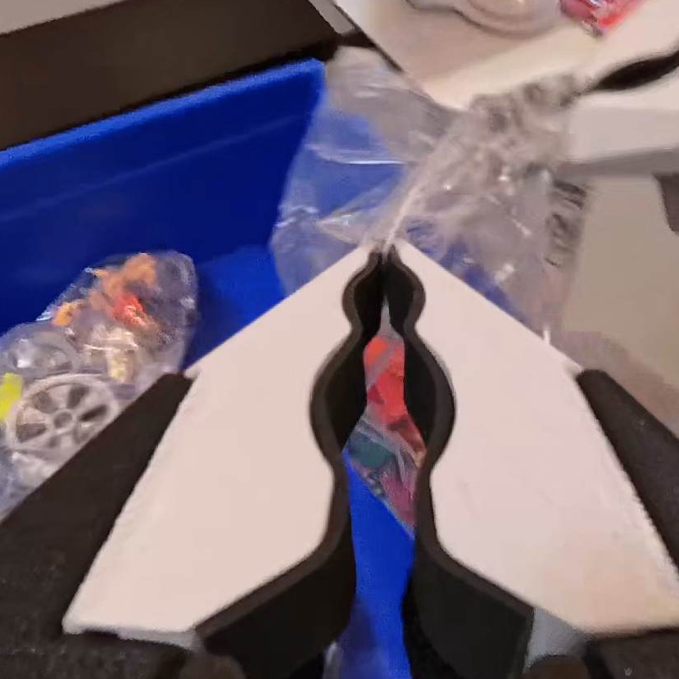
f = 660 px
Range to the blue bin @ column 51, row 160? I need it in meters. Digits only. 0.269
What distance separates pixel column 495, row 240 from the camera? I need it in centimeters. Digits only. 15.6
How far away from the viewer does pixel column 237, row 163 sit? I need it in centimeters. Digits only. 31.7
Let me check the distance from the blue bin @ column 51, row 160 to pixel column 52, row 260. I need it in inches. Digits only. 2.1
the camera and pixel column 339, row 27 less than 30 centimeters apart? No.
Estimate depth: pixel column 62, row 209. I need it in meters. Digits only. 0.288
